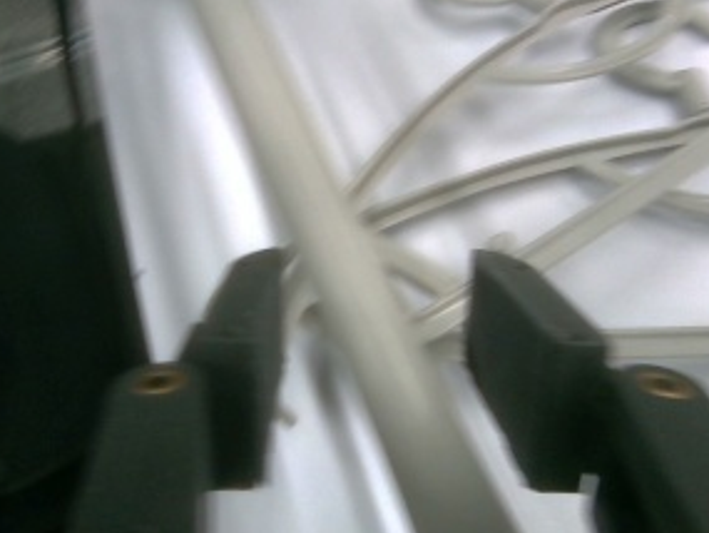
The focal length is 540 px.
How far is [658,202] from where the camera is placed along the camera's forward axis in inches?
8.99

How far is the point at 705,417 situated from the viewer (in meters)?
0.06

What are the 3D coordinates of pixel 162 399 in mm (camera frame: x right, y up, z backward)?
(-23, -16, -63)

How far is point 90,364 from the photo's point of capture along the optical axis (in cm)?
25.2

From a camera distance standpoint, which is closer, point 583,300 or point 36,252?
point 583,300

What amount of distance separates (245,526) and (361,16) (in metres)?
0.25

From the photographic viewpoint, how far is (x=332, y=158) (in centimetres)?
25.0

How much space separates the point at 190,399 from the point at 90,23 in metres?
0.32

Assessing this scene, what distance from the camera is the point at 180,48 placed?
0.29 m

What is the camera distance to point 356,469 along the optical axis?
189 mm

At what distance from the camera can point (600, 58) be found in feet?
0.87

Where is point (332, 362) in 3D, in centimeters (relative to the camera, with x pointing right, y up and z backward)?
(-0.9, -3.6, -20.6)

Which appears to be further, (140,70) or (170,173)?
(140,70)

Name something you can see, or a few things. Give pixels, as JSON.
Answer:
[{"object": "bar", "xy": [337, 255]}]

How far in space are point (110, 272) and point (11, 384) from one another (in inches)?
2.75

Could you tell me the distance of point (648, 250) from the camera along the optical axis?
221mm

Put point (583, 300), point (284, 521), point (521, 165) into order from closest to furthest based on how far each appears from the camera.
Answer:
1. point (284, 521)
2. point (583, 300)
3. point (521, 165)

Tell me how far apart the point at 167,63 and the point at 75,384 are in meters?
0.17
